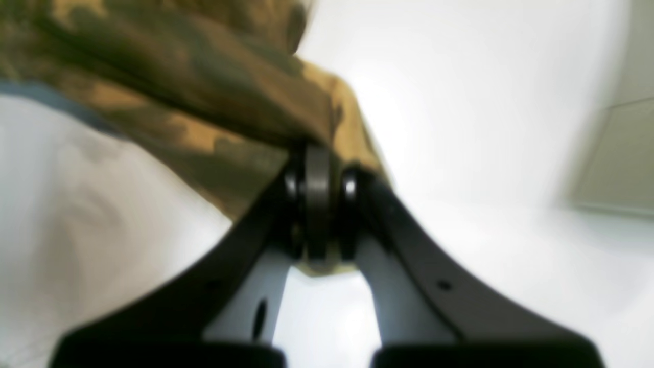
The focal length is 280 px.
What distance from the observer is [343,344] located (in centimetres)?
31.4

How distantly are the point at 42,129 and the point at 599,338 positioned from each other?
67.6 centimetres

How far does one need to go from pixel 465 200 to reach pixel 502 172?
0.06m

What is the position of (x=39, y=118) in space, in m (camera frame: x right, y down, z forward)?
(-0.300, -0.069, 0.286)

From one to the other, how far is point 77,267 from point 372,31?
404mm

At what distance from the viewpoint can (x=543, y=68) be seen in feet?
1.07

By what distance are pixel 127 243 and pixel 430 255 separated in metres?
0.33

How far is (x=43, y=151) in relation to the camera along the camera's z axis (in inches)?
11.30

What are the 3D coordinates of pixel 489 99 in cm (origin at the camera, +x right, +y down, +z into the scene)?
(18.7, -9.7, 32.2)

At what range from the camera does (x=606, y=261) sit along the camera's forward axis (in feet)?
1.10

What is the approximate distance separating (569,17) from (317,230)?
1.419ft

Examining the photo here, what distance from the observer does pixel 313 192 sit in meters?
0.09

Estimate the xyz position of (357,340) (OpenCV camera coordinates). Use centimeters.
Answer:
(3.4, 17.6, 31.5)

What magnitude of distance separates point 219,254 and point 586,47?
464 millimetres

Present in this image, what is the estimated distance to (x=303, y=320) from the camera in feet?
1.02

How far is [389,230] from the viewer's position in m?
0.07

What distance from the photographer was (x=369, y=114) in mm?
310

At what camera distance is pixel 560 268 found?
1.090 feet
